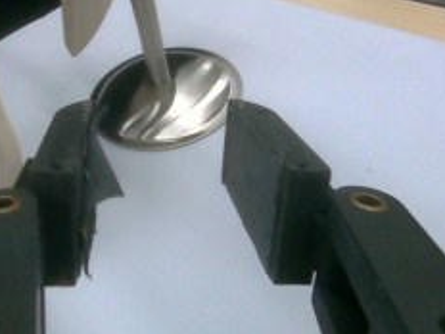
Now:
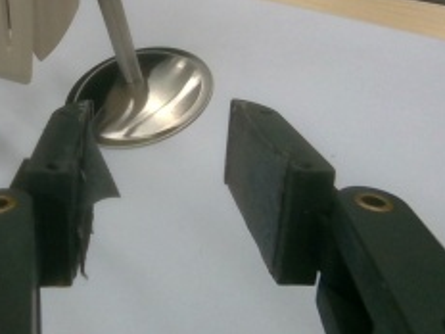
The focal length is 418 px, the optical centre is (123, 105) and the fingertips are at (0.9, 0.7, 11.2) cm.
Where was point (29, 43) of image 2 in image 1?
[63, 38]
